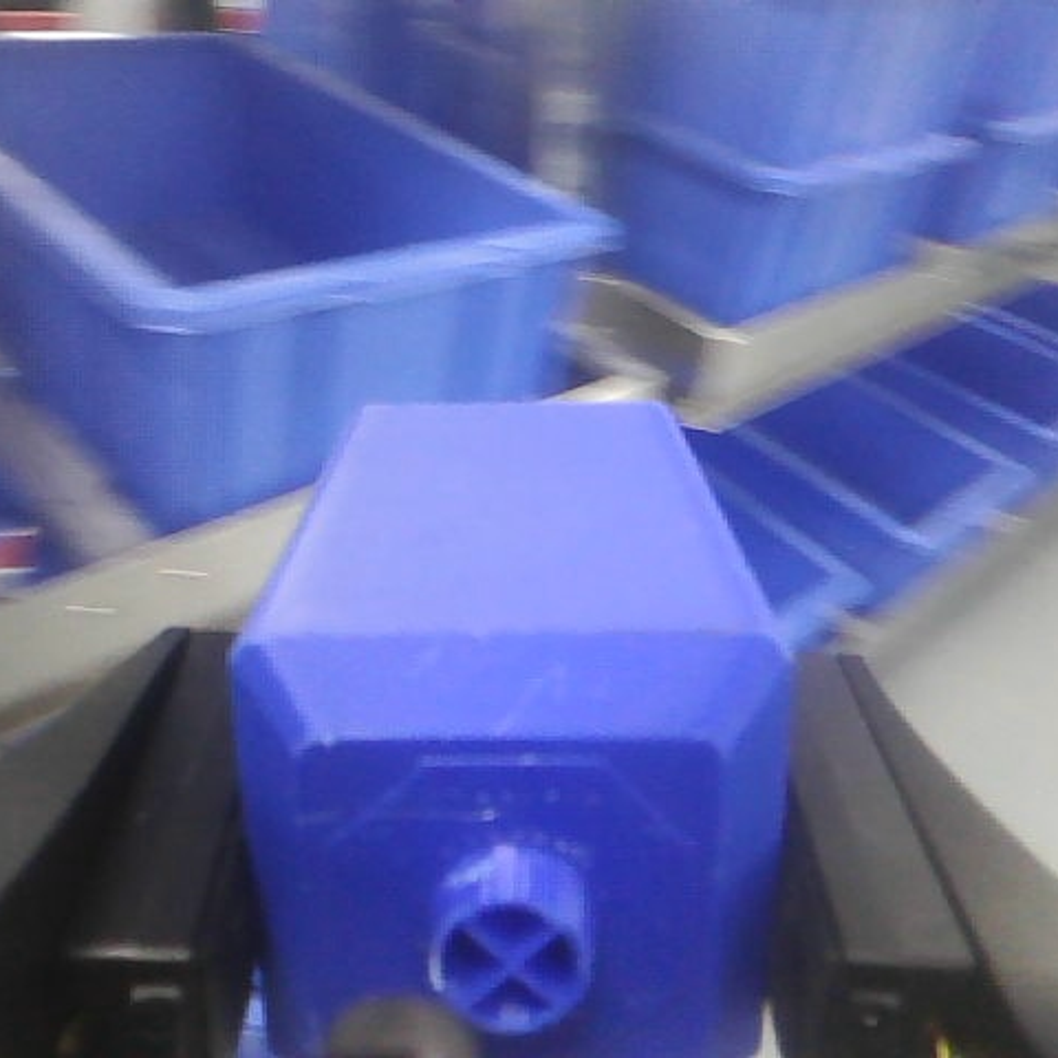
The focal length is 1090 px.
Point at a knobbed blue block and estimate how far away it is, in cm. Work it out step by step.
Location: (508, 576)
Edge pixels: (234, 729), (787, 729)
Apparent span = 787 - 234 = 553 px
Real span: about 4.4 cm
Depth = focal length * real span / apparent span = 1090 * 4.4 / 553 = 8.7 cm
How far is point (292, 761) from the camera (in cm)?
8.1
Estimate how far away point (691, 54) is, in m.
0.910
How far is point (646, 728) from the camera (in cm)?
8.1
